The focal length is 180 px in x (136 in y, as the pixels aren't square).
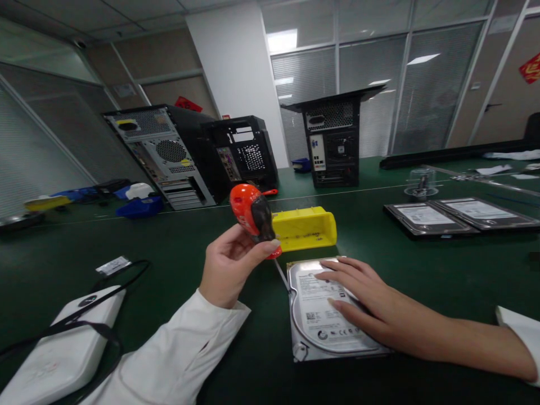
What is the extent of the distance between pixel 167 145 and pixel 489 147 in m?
1.39

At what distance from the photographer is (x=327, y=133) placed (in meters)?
0.55

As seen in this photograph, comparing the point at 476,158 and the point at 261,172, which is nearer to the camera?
the point at 261,172

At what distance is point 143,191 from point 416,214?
3.808 ft

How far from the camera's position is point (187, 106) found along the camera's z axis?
2.86 m

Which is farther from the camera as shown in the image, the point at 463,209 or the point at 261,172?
the point at 261,172

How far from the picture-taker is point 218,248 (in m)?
0.19

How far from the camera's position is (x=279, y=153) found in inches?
117.11

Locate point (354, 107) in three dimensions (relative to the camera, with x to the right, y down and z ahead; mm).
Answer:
(244, -366, 482)

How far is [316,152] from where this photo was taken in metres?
0.60

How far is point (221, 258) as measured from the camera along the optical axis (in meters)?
0.18

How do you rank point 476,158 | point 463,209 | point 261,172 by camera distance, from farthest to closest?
1. point 476,158
2. point 261,172
3. point 463,209

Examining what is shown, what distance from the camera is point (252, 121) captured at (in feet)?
1.84

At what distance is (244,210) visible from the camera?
0.484 ft

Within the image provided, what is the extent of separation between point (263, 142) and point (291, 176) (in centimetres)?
46.0

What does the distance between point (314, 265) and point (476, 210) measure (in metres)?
0.38

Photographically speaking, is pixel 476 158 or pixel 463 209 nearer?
pixel 463 209

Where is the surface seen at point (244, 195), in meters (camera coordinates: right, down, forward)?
(-0.020, -0.008, 0.146)

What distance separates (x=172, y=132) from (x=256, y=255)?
575 millimetres

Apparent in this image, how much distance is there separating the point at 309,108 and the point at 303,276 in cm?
58.9

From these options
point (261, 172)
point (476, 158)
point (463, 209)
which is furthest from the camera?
point (476, 158)

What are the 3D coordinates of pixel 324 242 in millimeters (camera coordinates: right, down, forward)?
(110, 107, 345)

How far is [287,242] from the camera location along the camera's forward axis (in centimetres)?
36.6
